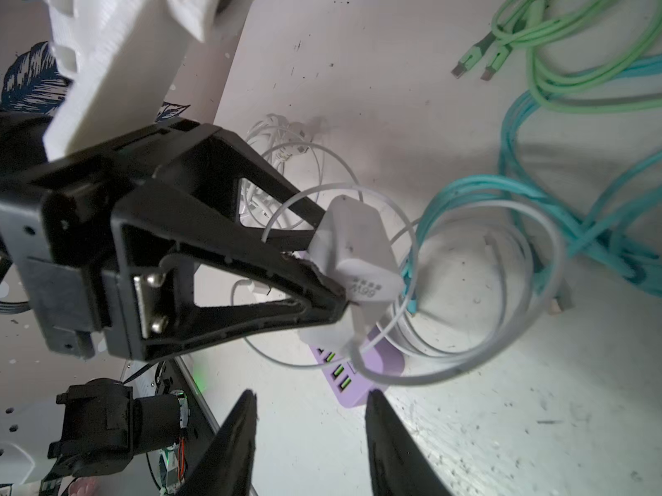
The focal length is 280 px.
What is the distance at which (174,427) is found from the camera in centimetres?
36.0

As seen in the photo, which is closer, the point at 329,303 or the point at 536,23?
the point at 329,303

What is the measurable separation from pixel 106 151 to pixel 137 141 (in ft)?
0.043

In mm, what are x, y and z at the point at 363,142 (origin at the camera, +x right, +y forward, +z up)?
(32, 284, 100)

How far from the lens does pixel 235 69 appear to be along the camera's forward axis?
1.763ft

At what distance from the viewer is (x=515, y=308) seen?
0.178 m

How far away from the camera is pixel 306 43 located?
388mm

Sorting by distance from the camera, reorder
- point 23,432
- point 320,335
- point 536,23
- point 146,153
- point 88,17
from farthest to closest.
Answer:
point 23,432, point 536,23, point 320,335, point 146,153, point 88,17

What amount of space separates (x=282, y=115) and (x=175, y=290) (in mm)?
354

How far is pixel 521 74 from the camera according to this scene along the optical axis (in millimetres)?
202

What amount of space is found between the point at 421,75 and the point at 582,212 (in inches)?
6.52

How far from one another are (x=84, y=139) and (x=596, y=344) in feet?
0.794

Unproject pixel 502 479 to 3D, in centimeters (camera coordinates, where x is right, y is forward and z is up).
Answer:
(9.7, 16.7, -12.3)

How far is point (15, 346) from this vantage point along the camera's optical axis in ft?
1.562

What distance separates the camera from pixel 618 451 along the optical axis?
0.470 ft

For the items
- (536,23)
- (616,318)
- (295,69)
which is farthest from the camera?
(295,69)

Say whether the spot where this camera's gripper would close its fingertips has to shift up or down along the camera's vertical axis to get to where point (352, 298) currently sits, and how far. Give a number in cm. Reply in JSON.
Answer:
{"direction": "up", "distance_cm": 3.0}

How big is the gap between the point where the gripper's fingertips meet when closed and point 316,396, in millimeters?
183

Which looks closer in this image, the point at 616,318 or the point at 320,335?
the point at 320,335

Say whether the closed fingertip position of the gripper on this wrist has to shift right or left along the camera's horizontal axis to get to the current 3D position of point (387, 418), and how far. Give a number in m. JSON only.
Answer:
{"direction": "right", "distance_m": 0.023}

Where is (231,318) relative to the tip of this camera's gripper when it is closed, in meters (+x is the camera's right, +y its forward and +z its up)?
(-0.032, 0.014, 0.023)

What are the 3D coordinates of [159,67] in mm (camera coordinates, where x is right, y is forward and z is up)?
(-61, 94, 60)

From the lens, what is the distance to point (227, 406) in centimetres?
34.1

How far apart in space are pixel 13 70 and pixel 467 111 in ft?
2.116

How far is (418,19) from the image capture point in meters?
0.269

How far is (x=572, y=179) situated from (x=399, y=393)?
0.560ft

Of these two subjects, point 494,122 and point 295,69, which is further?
point 295,69
